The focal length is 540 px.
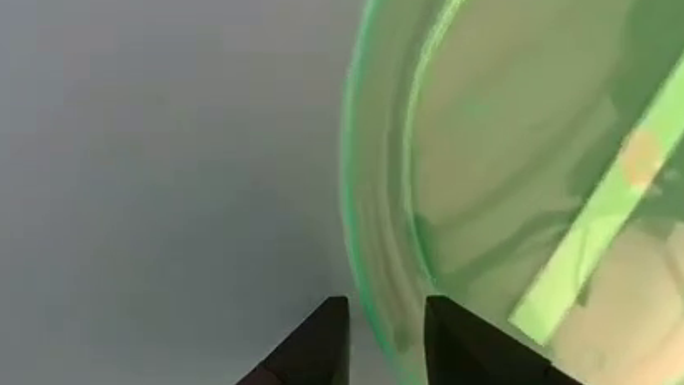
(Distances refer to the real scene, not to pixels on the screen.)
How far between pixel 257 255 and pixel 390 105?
0.04 metres

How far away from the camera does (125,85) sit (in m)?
0.10

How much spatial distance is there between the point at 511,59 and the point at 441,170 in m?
0.03

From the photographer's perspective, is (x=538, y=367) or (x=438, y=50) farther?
(x=438, y=50)

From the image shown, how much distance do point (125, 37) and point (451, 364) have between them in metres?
0.08

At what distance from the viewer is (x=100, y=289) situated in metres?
0.10

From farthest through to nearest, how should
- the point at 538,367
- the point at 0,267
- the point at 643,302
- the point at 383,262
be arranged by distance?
1. the point at 643,302
2. the point at 383,262
3. the point at 0,267
4. the point at 538,367

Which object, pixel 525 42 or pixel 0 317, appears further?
pixel 525 42

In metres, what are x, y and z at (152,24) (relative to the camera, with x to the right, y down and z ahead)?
(-0.035, -0.031, 0.101)

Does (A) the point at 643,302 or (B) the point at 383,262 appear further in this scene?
(A) the point at 643,302

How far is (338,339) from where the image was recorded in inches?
3.24

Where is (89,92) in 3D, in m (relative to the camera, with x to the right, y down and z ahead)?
(-0.046, -0.018, 0.098)

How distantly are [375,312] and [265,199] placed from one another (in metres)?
0.03

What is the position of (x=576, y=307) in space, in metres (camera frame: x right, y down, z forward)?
(0.057, 0.028, 0.131)

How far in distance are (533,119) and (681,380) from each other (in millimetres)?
84

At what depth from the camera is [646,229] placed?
0.442ft

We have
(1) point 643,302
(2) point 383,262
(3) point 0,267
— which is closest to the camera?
(3) point 0,267

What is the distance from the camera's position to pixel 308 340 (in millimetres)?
81

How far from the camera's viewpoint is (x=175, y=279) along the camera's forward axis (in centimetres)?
10.4

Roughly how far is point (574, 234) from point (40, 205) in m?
0.12

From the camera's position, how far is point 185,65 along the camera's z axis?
4.04 inches

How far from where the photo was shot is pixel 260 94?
106 millimetres

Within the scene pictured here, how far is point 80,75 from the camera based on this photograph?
0.321 ft
